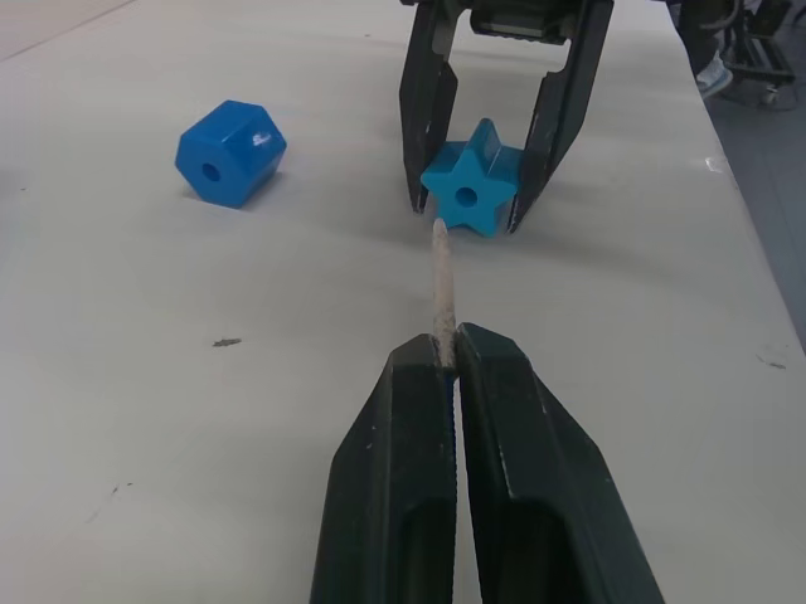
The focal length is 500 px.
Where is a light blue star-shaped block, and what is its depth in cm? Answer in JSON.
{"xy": [471, 176], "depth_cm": 16.2}
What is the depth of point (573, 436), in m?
0.068
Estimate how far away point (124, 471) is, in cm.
11.2
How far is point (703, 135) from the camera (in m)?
0.234
